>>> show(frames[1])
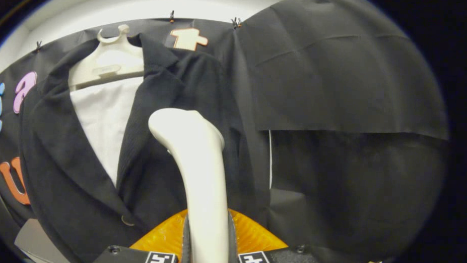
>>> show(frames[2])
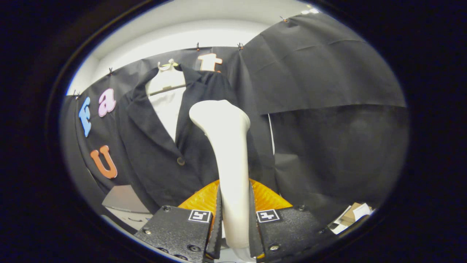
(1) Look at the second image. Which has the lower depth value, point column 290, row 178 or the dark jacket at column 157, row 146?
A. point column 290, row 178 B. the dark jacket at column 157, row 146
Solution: B
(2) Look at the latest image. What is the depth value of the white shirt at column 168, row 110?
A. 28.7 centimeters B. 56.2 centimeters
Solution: A
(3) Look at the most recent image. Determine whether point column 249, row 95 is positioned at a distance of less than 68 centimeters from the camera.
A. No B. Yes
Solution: A
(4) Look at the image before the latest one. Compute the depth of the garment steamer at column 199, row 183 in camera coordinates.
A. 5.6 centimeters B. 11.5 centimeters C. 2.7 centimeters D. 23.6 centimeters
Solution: B
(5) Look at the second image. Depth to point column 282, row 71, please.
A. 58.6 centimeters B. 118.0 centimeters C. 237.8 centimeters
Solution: A
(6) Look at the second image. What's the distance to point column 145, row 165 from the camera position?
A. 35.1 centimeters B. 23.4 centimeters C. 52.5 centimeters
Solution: B
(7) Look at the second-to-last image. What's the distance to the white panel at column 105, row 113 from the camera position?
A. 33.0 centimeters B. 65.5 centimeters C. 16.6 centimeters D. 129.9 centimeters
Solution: C
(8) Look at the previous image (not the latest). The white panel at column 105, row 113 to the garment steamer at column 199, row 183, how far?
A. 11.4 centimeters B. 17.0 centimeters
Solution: B
